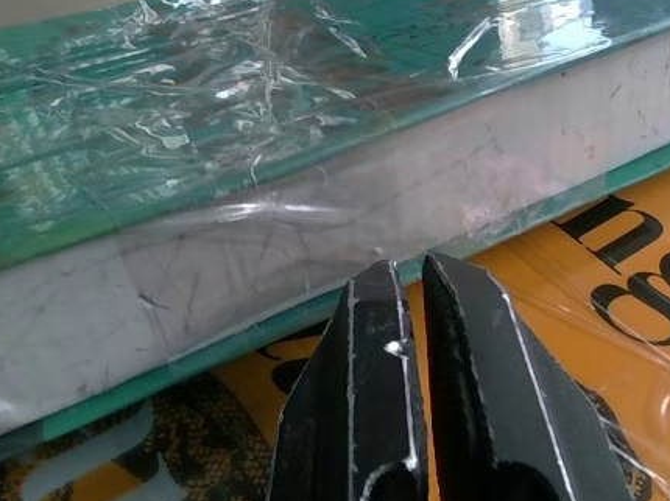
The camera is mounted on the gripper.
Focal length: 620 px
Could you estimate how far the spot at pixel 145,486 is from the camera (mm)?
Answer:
Approximately 102 mm
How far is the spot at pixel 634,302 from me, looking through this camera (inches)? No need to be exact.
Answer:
Approximately 5 in
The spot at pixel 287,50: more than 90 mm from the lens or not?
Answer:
Yep
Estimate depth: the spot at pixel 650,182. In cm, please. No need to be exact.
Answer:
Approximately 14 cm
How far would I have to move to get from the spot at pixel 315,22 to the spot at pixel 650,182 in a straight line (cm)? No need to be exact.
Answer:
Approximately 10 cm
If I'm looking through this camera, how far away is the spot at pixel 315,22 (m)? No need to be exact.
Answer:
Approximately 0.16 m
